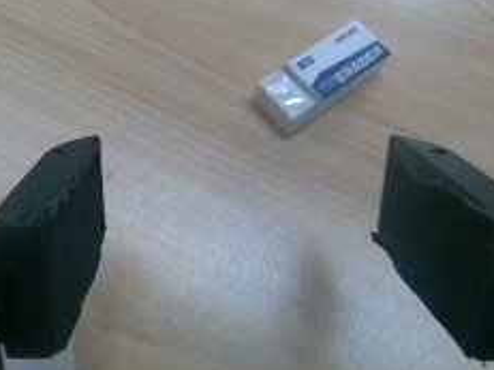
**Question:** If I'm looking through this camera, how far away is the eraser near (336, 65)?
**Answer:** 14.7 cm

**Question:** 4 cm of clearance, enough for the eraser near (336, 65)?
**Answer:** Yes

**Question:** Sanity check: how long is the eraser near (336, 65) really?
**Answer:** 4.5 cm

